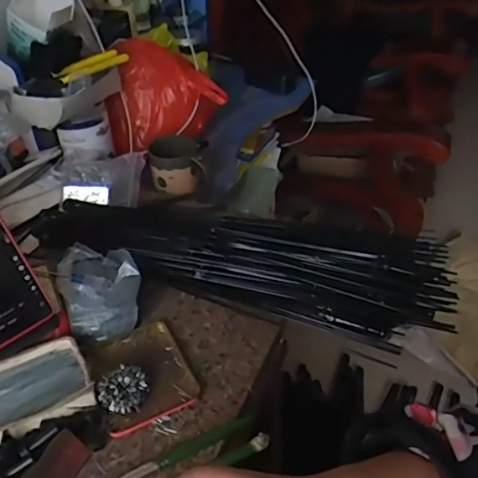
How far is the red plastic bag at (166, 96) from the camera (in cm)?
96.6
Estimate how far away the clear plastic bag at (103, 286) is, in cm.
61.7
